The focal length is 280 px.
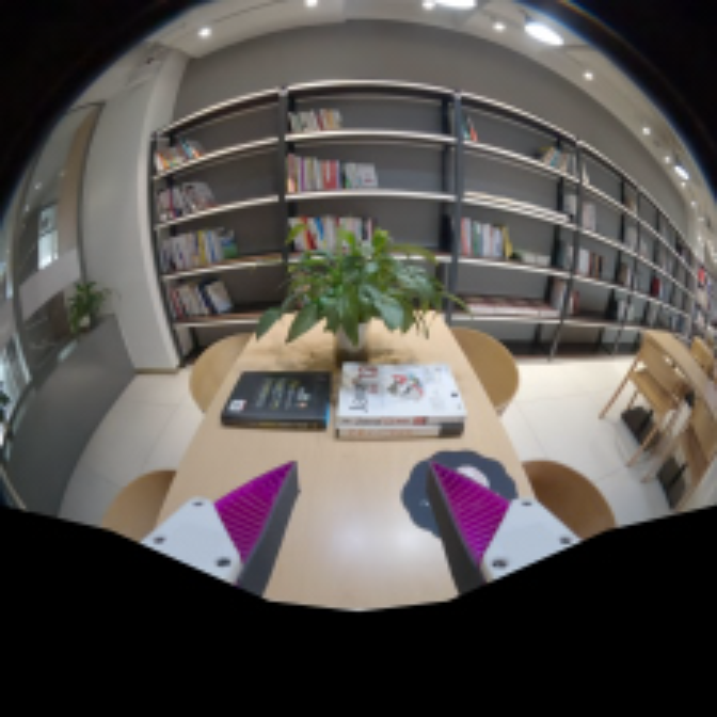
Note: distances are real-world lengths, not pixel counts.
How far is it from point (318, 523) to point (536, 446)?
1.550 metres

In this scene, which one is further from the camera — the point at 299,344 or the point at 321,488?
the point at 299,344

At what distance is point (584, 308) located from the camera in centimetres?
218.2

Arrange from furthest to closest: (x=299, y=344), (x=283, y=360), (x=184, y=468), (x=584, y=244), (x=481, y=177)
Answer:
(x=584, y=244) → (x=481, y=177) → (x=299, y=344) → (x=283, y=360) → (x=184, y=468)

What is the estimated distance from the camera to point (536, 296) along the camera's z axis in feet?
7.265

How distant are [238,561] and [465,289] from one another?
2.408m

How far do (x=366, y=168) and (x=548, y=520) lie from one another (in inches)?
79.41

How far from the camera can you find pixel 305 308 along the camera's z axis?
2.023 feet

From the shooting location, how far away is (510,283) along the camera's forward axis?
2156 millimetres

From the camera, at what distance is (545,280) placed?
2123 millimetres

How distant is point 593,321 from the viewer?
1948 millimetres

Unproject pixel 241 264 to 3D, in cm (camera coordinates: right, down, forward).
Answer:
(-81.4, -64.8, 174.6)

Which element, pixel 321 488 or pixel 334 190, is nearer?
pixel 321 488

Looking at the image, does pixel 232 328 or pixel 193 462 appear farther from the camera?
pixel 232 328

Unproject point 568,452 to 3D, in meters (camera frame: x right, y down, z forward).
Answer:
(1.314, 0.600, 1.307)

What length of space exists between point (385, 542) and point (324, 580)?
4.50 inches

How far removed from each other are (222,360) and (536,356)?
2471mm

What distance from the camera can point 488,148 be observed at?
130.9cm

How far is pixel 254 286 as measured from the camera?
2.158 m

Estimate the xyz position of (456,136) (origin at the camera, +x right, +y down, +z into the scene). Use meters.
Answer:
(0.608, -1.390, 1.249)

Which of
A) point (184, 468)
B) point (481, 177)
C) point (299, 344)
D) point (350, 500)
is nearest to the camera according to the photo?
point (350, 500)

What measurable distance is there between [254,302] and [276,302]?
0.206m

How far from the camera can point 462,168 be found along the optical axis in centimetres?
134.6
